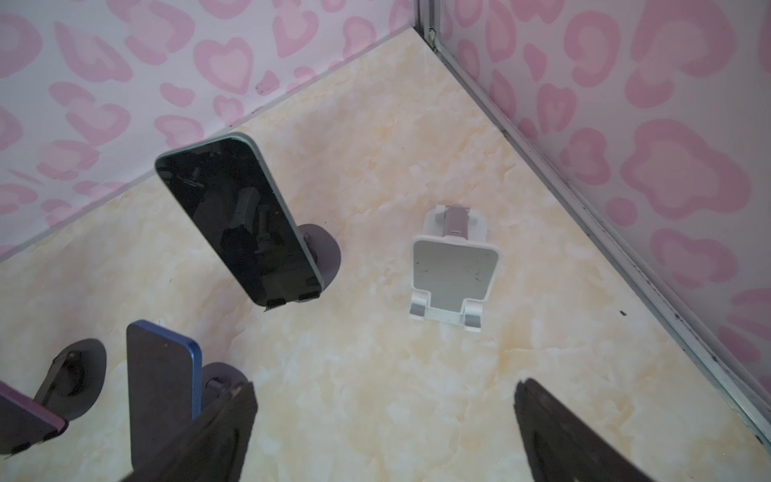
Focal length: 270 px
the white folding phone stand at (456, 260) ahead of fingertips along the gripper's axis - 11.1 centimetres.
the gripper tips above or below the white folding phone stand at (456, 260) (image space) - Below.
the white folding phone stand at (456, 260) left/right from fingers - 5.7 centimetres to the right.
